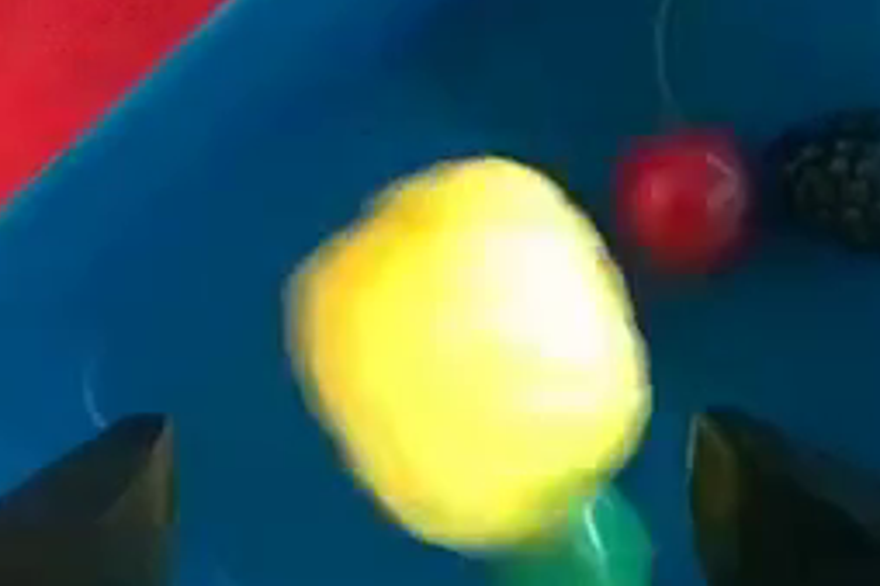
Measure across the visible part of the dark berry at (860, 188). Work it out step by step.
True size ≈ 2.2 cm
Opposite edges: (860, 109), (860, 251)
Apparent size = 251 − 109 = 142 px
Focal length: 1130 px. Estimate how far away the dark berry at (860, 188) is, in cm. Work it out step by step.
Distance from the camera = focal length × true size / apparent size = 1130 × 2.2 / 142 = 17.5 cm
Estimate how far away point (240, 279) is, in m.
0.21
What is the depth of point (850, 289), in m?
0.18
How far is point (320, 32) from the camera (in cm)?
16.3
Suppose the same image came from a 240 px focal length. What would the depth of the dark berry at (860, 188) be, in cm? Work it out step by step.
Distance from the camera = focal length × true size / apparent size = 240 × 2.2 / 142 = 3.7 cm
